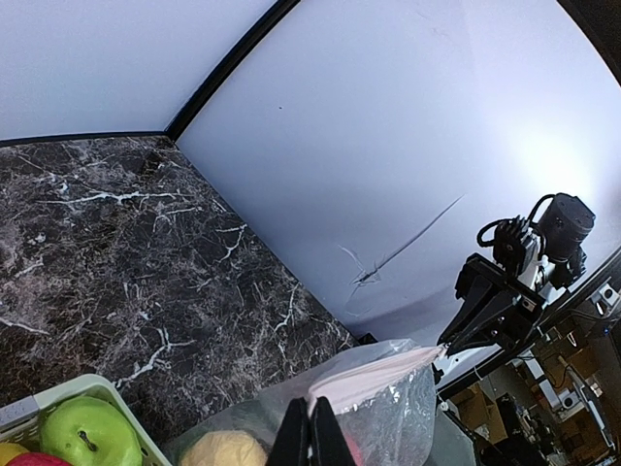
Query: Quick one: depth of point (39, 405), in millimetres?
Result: 155 millimetres
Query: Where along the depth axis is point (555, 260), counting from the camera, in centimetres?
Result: 28.9 centimetres
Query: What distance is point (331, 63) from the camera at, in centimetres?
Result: 67.7 centimetres
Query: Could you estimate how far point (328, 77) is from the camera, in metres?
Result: 0.686 metres
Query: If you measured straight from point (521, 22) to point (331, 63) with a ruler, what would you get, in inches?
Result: 18.4 inches
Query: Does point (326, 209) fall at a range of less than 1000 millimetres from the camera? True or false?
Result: true
